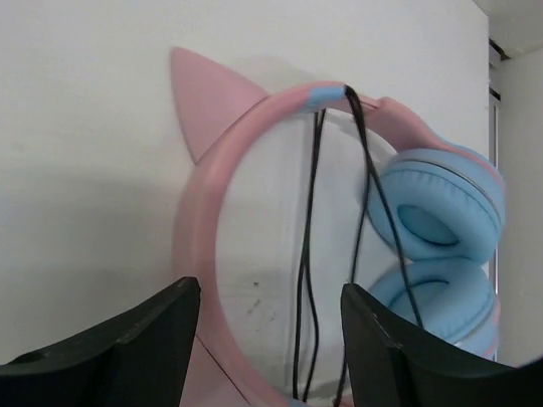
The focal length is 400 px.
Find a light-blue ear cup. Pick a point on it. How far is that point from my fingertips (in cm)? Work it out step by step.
Where the fingertips would meet: pixel (267, 289), depth ~ 14.9 cm
Light-blue ear cup: pixel (445, 196), depth ~ 21.3 cm
Ahead = object depth - fingertip depth = 21.3 - 14.9 = 6.4 cm
Right of the fingertips ~ 9.4 cm
Down from the fingertips ~ -4.3 cm
Straight-line distance = sqrt(ahead**2 + right**2 + down**2) = sqrt(6.4**2 + 9.4**2 + (-4.3)**2) = 12.2 cm
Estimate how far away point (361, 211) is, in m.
0.261
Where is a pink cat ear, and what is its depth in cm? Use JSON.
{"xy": [213, 95], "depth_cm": 18.9}
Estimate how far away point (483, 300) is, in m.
0.210
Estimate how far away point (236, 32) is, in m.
0.200
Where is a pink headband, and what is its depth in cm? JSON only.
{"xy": [226, 111], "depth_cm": 19.4}
